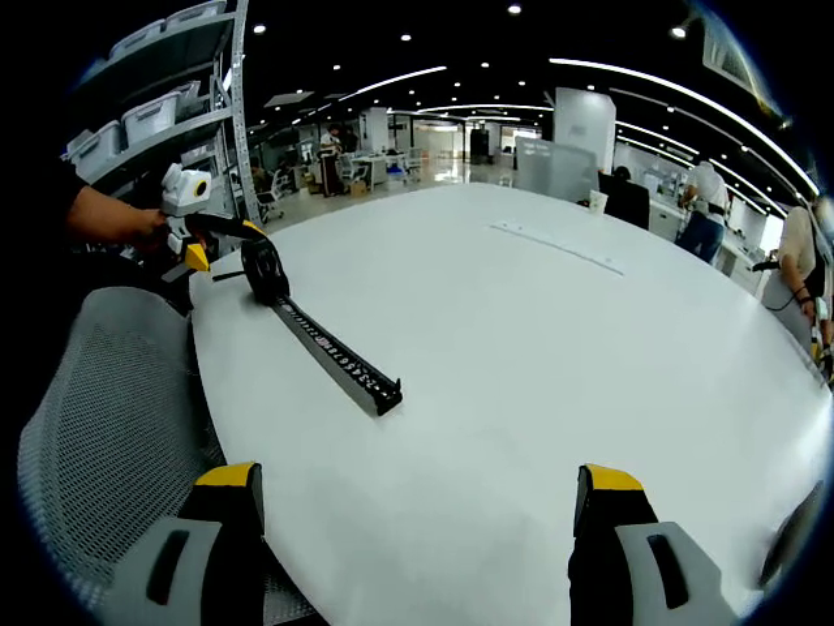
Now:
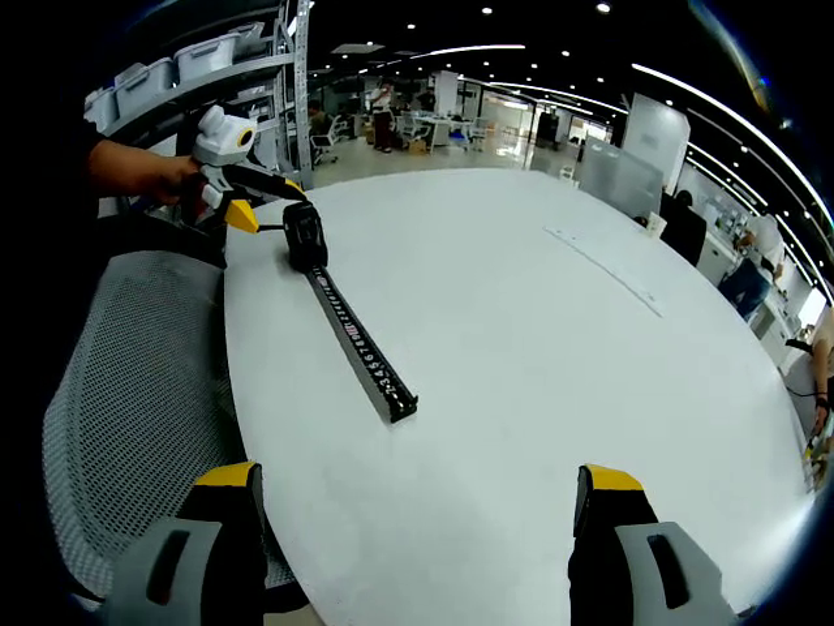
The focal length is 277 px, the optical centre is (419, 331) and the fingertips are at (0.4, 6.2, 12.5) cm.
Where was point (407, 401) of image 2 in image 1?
[390, 389]
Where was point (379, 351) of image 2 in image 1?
[354, 353]
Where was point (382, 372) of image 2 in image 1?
[359, 370]
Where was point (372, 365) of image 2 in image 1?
[348, 366]
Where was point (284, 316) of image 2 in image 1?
[255, 345]
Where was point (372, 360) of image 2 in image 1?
[347, 362]
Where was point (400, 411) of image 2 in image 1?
[386, 400]
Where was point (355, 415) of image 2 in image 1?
[338, 415]
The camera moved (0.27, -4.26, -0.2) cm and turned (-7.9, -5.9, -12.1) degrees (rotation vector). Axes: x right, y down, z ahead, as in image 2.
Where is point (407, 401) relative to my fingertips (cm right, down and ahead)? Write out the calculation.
Match in image 1: (390, 389)
Lens distortion: small
Corrected for the turn = (390, 389) rotated by (7.9, 5.9, 12.1) degrees = (411, 346)
Shift in y = 346 - 401 = -55 px
Pixels from centre = 346 - 331 = 15 px
Depth = (focal length · move down - pixels from centre · move ahead) / shift = (277 · (-4.26) - 15 · (-0.2)) / (-55) = (-1180.02 - (-3)) / (-55) = -1177.02 / (-55) = 21.4 cm
Right of the camera ≈ -1.0 cm
Down from the camera ≈ 5.6 cm
From the fingertips = (right, down, depth) - fingertips = (-1.0, 5.6, 21.4) - (0.4, 6.2, 12.5) = (-1.4, -0.6, 8.9) cm
If I closed now, would that point be between the fingertips? no
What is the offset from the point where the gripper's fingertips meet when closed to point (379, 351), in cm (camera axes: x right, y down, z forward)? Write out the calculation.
Match in image 1: (354, 353)
Lens distortion: small
Corrected for the turn = (354, 353) rotated by (7.9, 5.9, 12.1) degrees = (384, 304)
Shift in y = 304 - 351 = -47 px
Pixels from centre = 304 - 331 = -27 px
Depth = (focal length · move down - pixels from centre · move ahead) / shift = (277 · (-4.26) - (-27) · (-0.2)) / (-47) = (-1180.02 - 5.4) / (-47) = -1185.42 / (-47) = 25.2 cm
Right of the camera = (x - centre x) · depth / focal length = (379 - 419) · 25.2 / 277 = -3.6 cm
Down from the camera = (y - centre y) · depth / focal length = (351 - 331) · 25.2 / 277 = 1.8 cm
From the fingertips = (right, down, depth) - fingertips = (-3.6, 1.8, 25.2) - (0.4, 6.2, 12.5) = (-4.0, -4.4, 12.7) cm
If I closed now, would that point be between the fingertips? no
